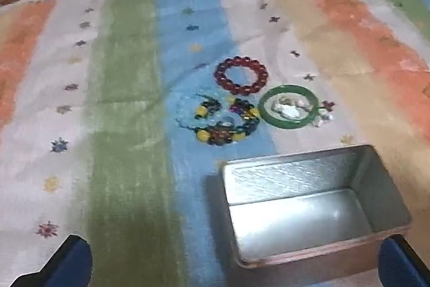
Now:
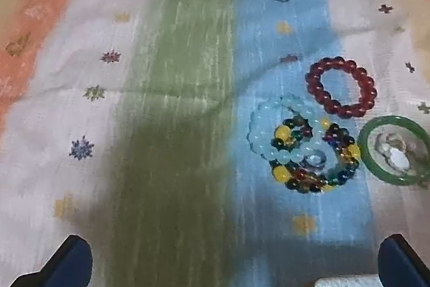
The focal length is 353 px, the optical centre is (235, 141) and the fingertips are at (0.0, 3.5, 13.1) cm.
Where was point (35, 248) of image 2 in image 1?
[34, 214]
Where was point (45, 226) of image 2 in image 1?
[39, 199]
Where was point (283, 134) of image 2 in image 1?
[201, 112]
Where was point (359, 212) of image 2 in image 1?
[264, 149]
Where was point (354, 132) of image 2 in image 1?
[254, 101]
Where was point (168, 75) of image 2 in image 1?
[115, 91]
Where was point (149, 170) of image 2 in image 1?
[110, 150]
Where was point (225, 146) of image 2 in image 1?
[161, 127]
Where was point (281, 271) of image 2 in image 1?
[213, 194]
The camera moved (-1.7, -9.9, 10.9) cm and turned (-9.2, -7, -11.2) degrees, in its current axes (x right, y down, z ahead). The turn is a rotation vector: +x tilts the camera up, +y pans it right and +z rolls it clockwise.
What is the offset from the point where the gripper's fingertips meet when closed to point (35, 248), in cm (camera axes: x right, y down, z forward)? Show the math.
In image 1: (34, 214)
Lens distortion: too large to triangulate
Estimated depth ≈ 23.2 cm
Right of the camera ≈ -15.4 cm
Down from the camera ≈ 8.3 cm
Offset = (right, down, depth) − fingertips = (-15.4, 8.3, 23.2) − (0.0, 3.5, 13.1) = (-15.4, 4.8, 10.1) cm
Is that point where the fingertips would close? no
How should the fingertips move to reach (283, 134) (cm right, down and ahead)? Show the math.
In image 1: (201, 112)
Lens distortion: small
Corrected for the turn = (201, 112) rotated by (9.2, 7, 11.2) degrees = (256, 52)
Shift in y = 52 − 134 = -82 px
Pixels from centre = 52 − 141 = -89 px
Depth = (focal length × move down − pixels from centre × move ahead) ÷ shift = (353 × (-9.9) − (-89) × 10.9) ÷ (-82) = (-3494.7 − (-970.1)) ÷ (-82) = -2524.6 ÷ (-82) = 30.8 cm
Right of the camera = (x − centre x) × depth ÷ focal length = (283 − 235) × 30.8 ÷ 353 = 4.2 cm
Down from the camera = (y − centre y) × depth ÷ focal length = (134 − 141) × 30.8 ÷ 353 = -0.6 cm
Offset = (right, down, depth) − fingertips = (4.2, -0.6, 30.8) − (0.0, 3.5, 13.1) = (4.2, -4.1, 17.7) cm
Is that point where the fingertips would close? no
